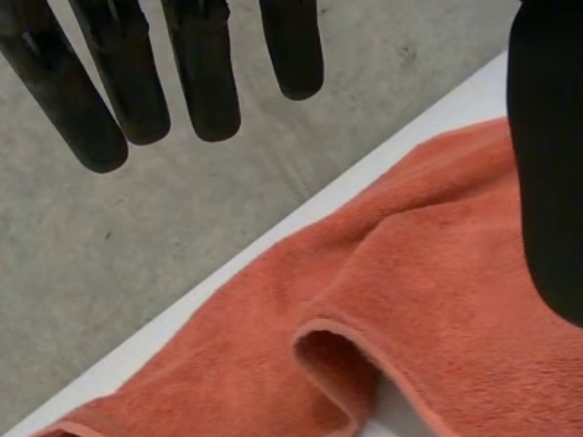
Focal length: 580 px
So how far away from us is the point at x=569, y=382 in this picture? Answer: 20.4 centimetres
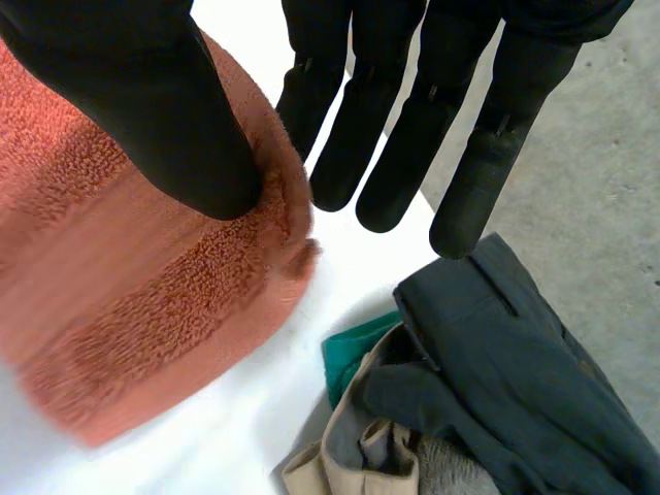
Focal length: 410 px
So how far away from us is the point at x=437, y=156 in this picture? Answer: 61.3 centimetres
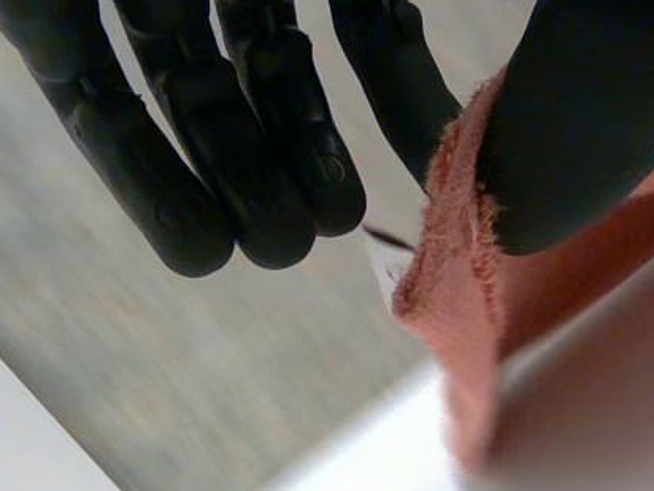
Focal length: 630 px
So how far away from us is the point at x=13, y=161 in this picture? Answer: 52.0 centimetres
